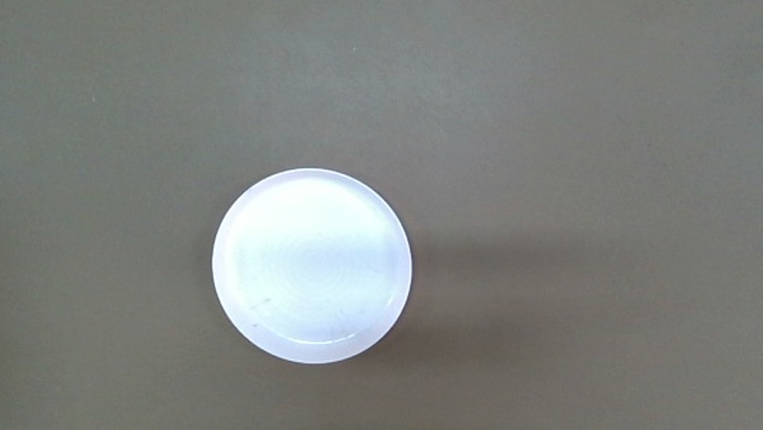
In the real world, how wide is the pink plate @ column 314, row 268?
Approximately 7.3 inches.

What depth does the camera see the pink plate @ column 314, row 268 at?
Approximately 20.5 inches.

